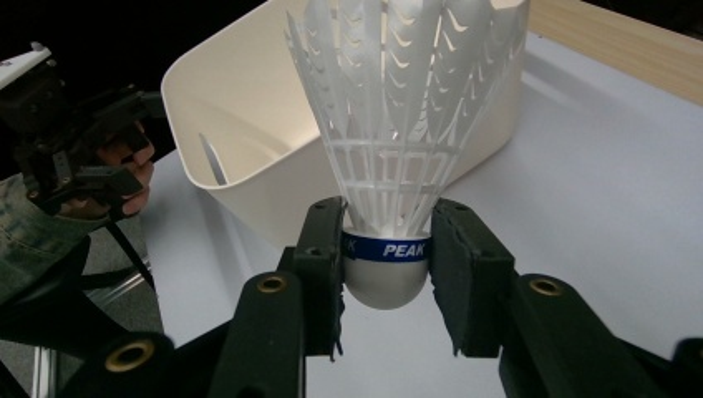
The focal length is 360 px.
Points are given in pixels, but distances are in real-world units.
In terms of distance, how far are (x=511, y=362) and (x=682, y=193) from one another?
296 millimetres

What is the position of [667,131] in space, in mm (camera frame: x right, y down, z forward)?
(260, -55, 294)

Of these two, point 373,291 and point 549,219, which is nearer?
point 373,291

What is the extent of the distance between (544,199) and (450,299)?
258 mm

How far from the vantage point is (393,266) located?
83 mm

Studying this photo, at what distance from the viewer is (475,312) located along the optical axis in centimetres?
7.1

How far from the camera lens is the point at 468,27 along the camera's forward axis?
0.07 m

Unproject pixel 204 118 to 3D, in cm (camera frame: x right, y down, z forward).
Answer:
(-13.5, -7.4, 33.2)

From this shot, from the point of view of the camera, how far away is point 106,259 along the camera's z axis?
1.36 meters

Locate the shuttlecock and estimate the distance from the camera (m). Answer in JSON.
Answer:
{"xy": [390, 166], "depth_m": 0.075}

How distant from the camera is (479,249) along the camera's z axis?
7.0 cm

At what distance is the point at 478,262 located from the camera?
67mm

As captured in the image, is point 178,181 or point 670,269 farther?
point 178,181

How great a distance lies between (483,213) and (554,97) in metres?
0.14

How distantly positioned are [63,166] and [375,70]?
307mm

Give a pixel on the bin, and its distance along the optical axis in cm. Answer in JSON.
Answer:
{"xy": [247, 106], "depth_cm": 36.9}

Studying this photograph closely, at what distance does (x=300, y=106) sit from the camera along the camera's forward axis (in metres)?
0.40

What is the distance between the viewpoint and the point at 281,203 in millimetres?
233

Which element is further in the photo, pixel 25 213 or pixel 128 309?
pixel 128 309
